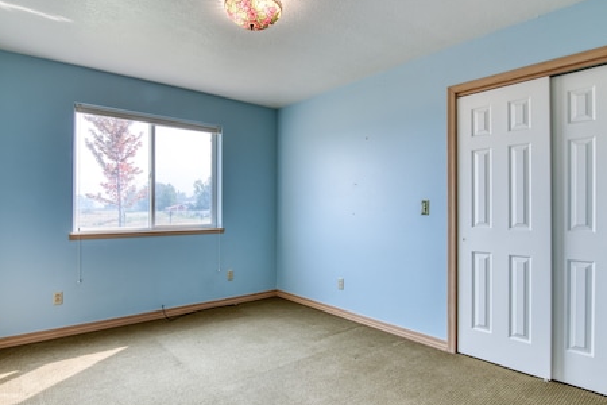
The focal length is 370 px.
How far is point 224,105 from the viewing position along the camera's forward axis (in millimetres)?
4294

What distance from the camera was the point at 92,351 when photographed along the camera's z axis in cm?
281

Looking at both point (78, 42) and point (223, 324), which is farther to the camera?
point (223, 324)

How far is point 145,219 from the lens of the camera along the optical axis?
12.1 feet

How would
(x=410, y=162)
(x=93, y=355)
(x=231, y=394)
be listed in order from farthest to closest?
(x=410, y=162) → (x=93, y=355) → (x=231, y=394)

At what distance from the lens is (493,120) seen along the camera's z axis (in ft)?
9.40

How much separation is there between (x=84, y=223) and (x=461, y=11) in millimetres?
3460

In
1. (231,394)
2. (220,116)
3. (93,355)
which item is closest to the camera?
(231,394)

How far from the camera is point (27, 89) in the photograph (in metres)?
3.01

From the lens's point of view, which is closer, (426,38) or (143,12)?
(143,12)

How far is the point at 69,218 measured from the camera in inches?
125

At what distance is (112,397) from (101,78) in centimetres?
275

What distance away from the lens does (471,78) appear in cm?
297

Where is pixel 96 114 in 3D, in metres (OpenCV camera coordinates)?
(-1.95, -0.83, 3.39)

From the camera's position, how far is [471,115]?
9.80ft

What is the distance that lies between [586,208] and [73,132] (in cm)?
396

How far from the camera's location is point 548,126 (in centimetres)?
259

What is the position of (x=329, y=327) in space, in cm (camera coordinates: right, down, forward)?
(24, 120, 354)

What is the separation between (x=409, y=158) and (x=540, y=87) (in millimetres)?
1046

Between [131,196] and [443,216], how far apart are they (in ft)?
9.45

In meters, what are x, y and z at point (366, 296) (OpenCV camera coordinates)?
(0.60, 0.92, 3.66)

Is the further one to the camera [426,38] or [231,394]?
[426,38]

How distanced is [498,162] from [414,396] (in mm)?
1732
